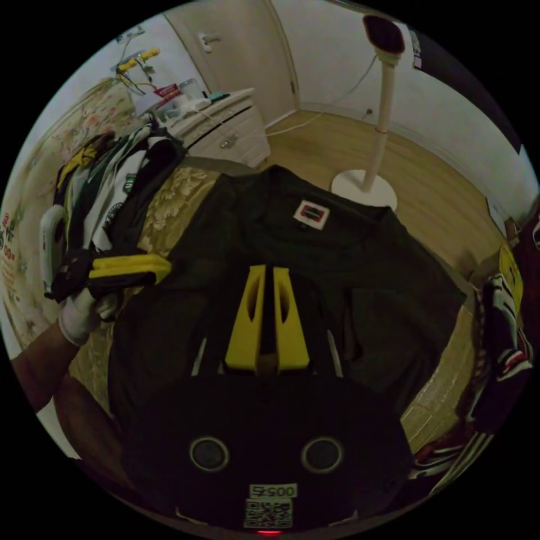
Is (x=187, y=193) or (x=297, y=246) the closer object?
(x=297, y=246)

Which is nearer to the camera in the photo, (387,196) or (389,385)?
(389,385)

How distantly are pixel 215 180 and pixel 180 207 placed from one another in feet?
0.302

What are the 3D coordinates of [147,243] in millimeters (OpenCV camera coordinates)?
(-278, -67, 283)

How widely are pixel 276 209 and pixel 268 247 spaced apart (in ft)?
0.193

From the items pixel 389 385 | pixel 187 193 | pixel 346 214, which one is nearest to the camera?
pixel 389 385

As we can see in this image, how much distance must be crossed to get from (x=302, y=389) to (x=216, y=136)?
0.863 m

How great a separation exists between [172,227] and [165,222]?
0.036 metres

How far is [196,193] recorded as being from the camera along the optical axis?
0.279 m

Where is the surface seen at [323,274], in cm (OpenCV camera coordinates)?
(5.9, 0.0, 17.4)

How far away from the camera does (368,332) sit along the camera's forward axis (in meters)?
0.142

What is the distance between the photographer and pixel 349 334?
0.480ft

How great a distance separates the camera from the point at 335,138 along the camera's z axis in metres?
0.887

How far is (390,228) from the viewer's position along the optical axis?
0.154 m

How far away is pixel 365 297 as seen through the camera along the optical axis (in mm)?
153

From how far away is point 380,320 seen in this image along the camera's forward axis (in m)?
0.143

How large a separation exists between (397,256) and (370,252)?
37 mm

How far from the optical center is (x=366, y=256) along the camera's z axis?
16.6 cm

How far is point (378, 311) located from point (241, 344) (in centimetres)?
15.4

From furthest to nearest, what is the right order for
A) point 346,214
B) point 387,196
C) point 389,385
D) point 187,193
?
point 387,196 > point 187,193 > point 346,214 > point 389,385

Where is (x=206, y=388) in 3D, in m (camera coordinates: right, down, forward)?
(-0.023, 0.041, 0.044)

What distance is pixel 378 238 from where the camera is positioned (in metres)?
0.162

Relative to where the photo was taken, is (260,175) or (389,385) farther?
(260,175)
